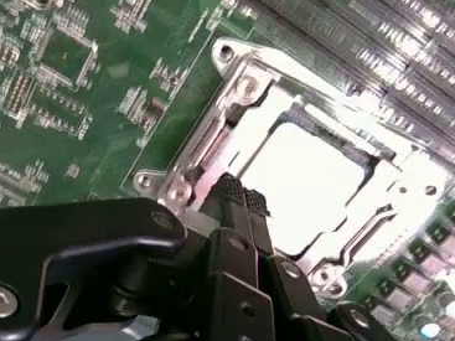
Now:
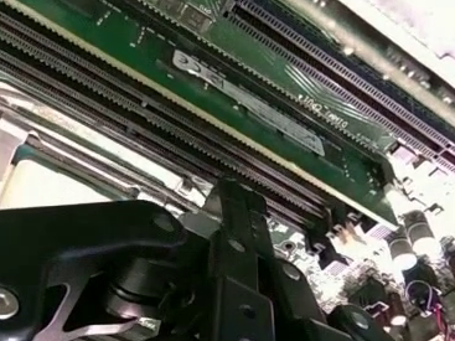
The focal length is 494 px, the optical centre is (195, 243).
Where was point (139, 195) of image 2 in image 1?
[381, 161]
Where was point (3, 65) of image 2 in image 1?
[291, 31]
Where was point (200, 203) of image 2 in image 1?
[428, 172]
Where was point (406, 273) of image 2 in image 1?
out of view
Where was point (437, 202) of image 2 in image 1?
out of view
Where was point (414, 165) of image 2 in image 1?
out of view
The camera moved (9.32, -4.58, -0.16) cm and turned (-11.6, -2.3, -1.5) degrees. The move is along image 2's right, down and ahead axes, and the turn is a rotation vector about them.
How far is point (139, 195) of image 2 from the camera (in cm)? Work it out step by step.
In image 1: (381, 161)
Lens distortion: small
Corrected for the turn = (381, 161) rotated by (11.6, 2.3, 1.5) degrees = (419, 56)
Shift in x = 419 − 139 = 280 px
Pixels from centre = 419 − 195 = 224 px
Depth = (focal length × move right − pixels from centre × move ahead) / shift = (494 × 9.32 − 224 × (-0.16)) / 280 = (4604.08 − (-35.84)) / 280 = 4639.92 / 280 = 16.6 cm
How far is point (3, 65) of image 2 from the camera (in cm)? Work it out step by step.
In image 1: (291, 31)
Lens distortion: small
Corrected for the turn = (291, 31) rotated by (11.6, 2.3, 1.5) degrees = (332, -100)
Shift in x = 332 − 3 = 329 px
Pixels from centre = 332 − 195 = 137 px
Depth = (focal length × move right − pixels from centre × move ahead) / shift = (494 × 9.32 − 137 × (-0.16)) / 329 = (4604.08 − (-21.92)) / 329 = 4626 / 329 = 14.1 cm
